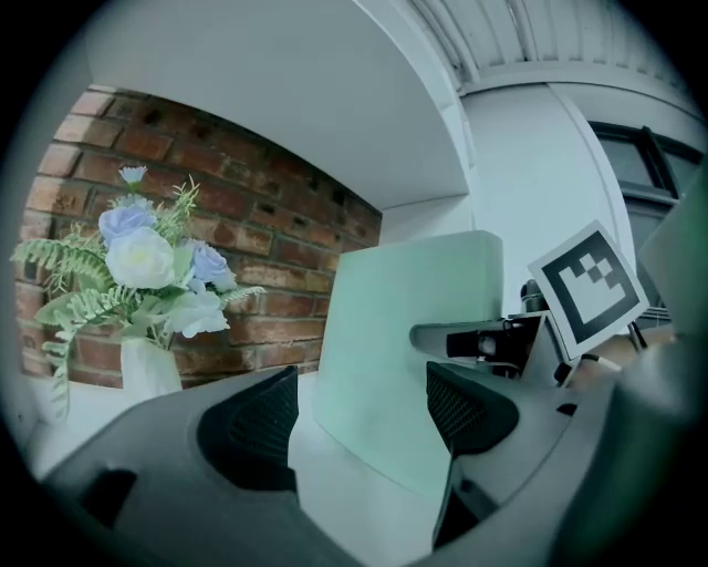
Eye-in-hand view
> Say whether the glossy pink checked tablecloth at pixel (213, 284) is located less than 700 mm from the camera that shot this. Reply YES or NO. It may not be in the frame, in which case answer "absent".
absent
> At what distance from the camera does the spot at pixel (331, 250) appear? Reply in plain English.
Depth: 422 mm.
> Tell me: the spot at pixel (506, 329) or the spot at pixel (235, 344), which is nearer the camera? Reply in plain English.
The spot at pixel (506, 329), I think.
> Locate a brick wall and estimate the distance from the camera (mm). It may not be in the frame, in which case answer "absent".
(266, 210), 294 mm
